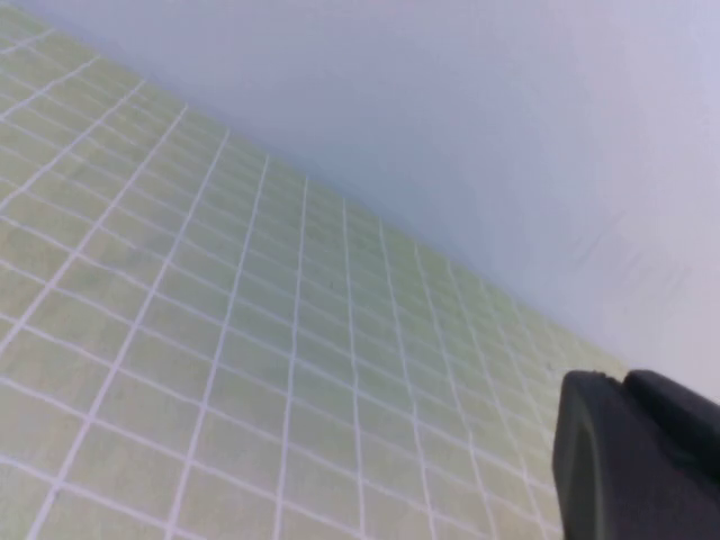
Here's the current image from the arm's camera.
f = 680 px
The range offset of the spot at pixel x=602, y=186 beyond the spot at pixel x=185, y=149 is 14.8 centimeters.
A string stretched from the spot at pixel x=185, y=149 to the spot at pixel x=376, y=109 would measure 21.4 centimeters.
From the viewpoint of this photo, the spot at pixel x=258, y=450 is 34.8 centimeters away.
